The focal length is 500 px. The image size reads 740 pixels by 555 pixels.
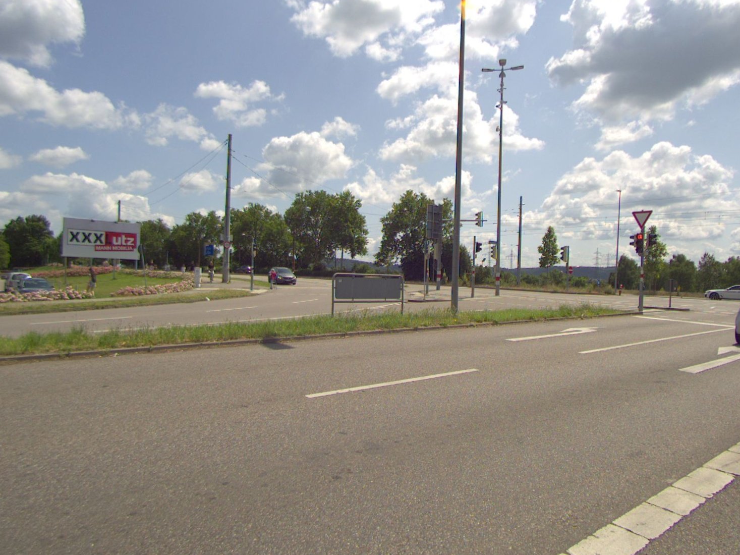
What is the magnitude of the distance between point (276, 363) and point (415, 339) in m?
3.41

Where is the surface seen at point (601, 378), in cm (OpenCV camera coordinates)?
(326, 136, 696)

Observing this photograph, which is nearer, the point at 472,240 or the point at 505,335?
the point at 505,335

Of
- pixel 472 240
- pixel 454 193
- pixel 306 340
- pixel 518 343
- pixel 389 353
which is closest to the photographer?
pixel 389 353

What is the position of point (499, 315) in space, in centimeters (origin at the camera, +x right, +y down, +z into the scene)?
(360, 101, 1377)

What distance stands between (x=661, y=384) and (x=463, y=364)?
105 inches

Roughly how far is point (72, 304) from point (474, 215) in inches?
1169

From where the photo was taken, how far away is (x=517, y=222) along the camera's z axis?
230 feet

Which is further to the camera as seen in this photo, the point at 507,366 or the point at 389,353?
the point at 389,353

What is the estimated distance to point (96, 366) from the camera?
21.5 feet

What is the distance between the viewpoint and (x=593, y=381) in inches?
261

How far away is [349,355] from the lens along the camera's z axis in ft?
25.8

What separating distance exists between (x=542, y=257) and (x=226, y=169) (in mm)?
43786

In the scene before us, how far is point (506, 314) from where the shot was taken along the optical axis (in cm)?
1402

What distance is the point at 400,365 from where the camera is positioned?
23.9ft

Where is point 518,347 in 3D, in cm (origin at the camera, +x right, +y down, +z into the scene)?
(276, 126, 920)

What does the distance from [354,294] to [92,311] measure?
1098 centimetres

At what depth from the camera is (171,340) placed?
828 cm

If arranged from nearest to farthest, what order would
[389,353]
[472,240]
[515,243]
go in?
[389,353] → [472,240] → [515,243]

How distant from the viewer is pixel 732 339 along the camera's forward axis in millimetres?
11372

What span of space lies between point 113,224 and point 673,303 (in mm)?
58057

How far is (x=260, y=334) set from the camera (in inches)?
360

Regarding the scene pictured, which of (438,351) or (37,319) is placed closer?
(438,351)
